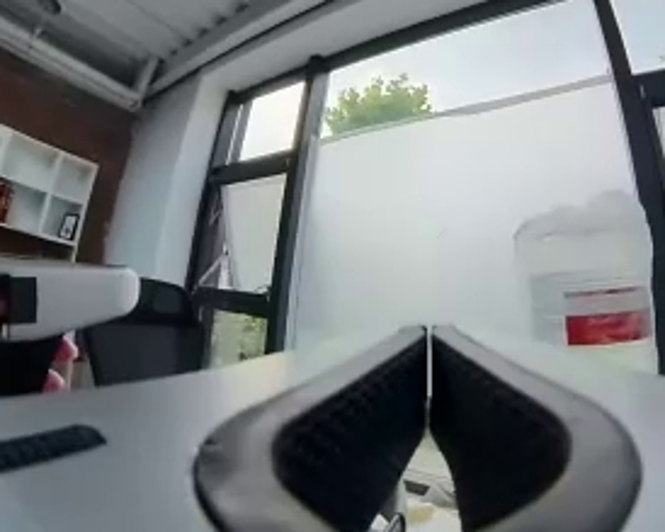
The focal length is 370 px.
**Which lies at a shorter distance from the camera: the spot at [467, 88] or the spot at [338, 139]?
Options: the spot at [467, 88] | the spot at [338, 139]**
the spot at [467, 88]

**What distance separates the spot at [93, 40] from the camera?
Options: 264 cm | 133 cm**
264 cm

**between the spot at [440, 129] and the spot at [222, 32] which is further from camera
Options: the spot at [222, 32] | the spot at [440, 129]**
the spot at [222, 32]

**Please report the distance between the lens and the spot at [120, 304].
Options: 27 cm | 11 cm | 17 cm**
17 cm

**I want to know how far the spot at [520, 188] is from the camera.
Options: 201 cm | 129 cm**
129 cm

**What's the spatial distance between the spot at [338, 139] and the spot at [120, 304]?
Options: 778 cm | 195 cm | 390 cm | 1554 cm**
195 cm

